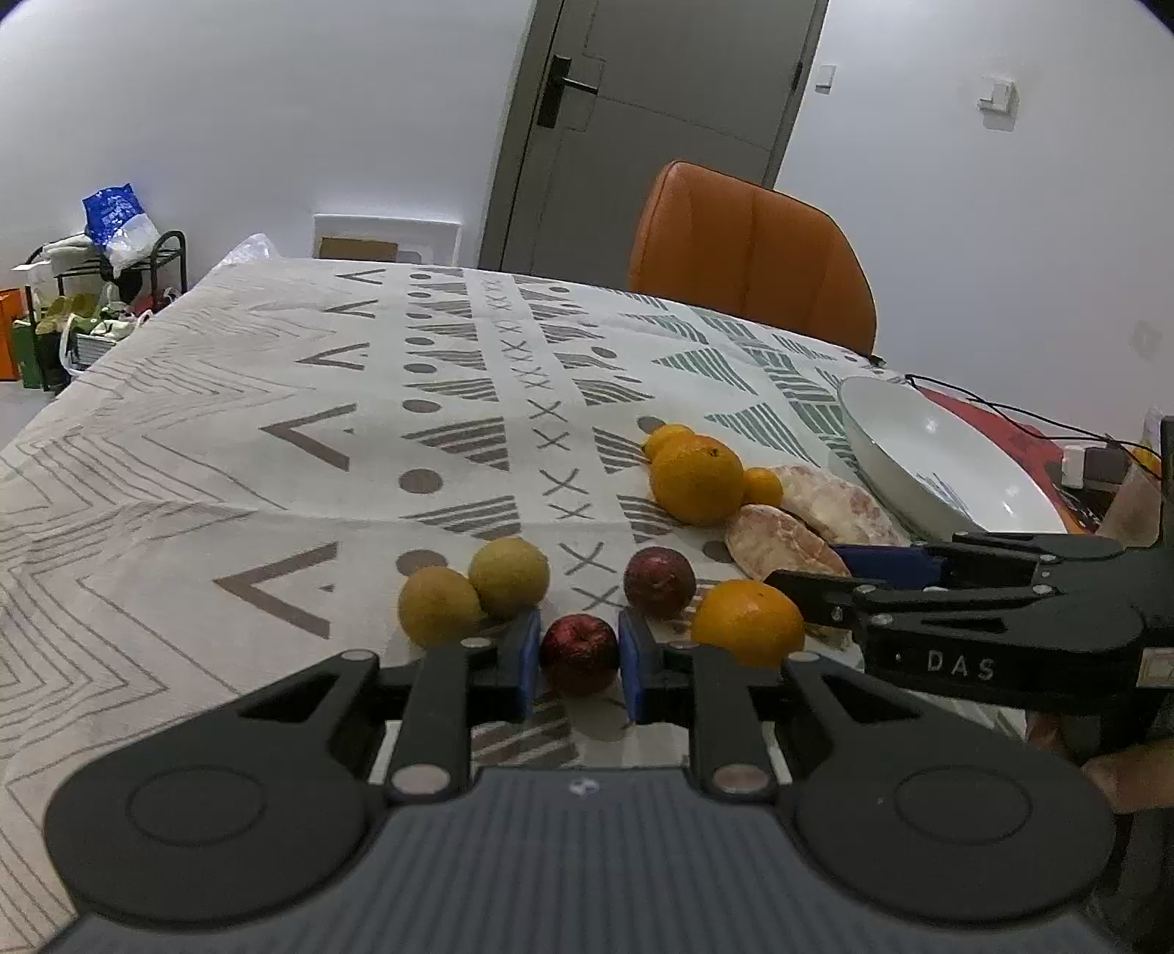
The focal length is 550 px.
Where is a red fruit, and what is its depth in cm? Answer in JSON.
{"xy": [579, 651], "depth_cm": 12.9}
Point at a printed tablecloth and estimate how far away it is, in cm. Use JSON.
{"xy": [221, 454], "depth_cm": 19.8}
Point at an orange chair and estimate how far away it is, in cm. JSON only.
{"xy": [749, 258], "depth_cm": 79.6}
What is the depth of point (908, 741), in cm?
6.0
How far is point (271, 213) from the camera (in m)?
1.324
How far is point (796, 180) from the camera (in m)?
1.447
